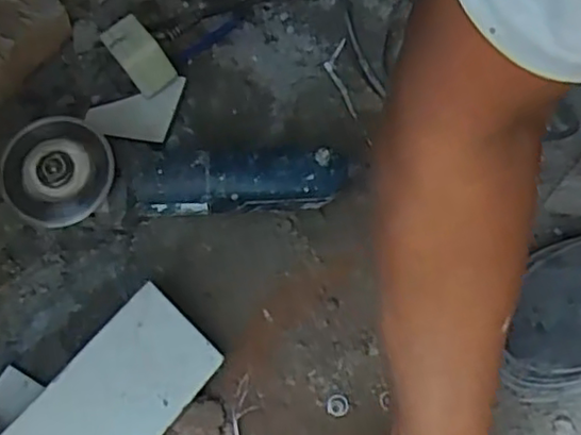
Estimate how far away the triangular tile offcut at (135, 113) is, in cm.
66.8
